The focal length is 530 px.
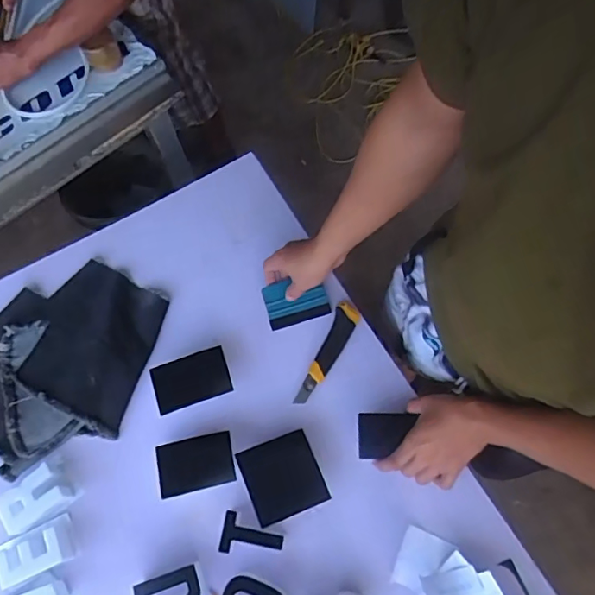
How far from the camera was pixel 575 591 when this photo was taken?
1.29 metres

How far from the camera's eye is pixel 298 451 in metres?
0.73

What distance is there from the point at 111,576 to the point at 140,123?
29.87 inches

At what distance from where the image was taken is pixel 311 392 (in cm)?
78.2

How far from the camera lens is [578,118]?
297 millimetres

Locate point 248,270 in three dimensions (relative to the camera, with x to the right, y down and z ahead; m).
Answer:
(-0.079, -0.043, 0.847)

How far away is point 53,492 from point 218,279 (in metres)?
0.39

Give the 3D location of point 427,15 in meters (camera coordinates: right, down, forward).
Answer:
(0.095, -0.207, 0.389)

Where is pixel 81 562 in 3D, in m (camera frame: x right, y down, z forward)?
(-0.296, 0.363, 0.717)

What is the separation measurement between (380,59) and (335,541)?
5.678ft

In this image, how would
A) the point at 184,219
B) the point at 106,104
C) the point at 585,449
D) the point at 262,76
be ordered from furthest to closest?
1. the point at 262,76
2. the point at 106,104
3. the point at 184,219
4. the point at 585,449

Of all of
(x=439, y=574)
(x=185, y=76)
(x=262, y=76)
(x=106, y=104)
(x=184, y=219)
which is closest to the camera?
(x=439, y=574)

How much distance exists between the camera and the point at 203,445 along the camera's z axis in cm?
73.7

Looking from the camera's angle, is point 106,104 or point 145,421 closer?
point 145,421

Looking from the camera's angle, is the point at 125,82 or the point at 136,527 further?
the point at 125,82

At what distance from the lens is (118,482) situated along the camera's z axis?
753 millimetres

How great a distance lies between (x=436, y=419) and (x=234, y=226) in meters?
0.44

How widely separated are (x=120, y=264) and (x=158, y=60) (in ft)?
1.36

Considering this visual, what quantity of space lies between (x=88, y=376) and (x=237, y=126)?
120.2 cm

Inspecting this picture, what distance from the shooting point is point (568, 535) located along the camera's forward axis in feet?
4.50

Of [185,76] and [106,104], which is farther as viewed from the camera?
[185,76]

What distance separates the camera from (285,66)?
1910 millimetres

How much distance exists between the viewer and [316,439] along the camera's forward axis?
0.76 m
